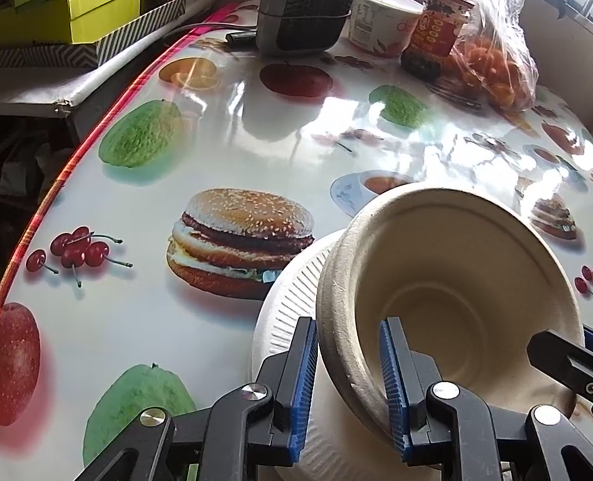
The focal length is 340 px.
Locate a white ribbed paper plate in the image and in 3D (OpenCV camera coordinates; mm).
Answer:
(288,302), at (-4, 30, 159)

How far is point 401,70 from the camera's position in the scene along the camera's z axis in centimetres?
41.0

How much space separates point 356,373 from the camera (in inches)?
3.86

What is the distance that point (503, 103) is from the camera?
1.311 ft

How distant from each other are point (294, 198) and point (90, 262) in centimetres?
14.9

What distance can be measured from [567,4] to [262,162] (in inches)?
30.29

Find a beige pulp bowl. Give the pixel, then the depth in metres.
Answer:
[457, 268], 0.166 metres

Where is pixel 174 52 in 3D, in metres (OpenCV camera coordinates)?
(-0.159, -0.230, 0.351)

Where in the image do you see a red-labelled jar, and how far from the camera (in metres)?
[435, 28], 0.346 metres

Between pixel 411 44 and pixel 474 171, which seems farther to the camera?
pixel 411 44

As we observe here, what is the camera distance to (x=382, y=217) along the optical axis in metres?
0.140

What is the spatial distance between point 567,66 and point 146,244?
34.51 inches

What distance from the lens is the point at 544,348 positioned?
114 millimetres

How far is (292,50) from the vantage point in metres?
0.359

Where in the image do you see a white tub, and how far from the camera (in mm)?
(379, 18), 379 mm

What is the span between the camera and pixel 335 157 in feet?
0.891

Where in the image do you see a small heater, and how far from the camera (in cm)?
(307,6), 30.9 cm

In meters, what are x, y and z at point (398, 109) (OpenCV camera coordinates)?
(0.108, -0.145, 0.337)

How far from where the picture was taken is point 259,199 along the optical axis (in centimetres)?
23.5

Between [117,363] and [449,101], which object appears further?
[449,101]

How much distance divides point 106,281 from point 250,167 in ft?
0.439

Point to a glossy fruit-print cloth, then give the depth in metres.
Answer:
(217, 137), 0.267 metres

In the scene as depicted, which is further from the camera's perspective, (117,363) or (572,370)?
(117,363)
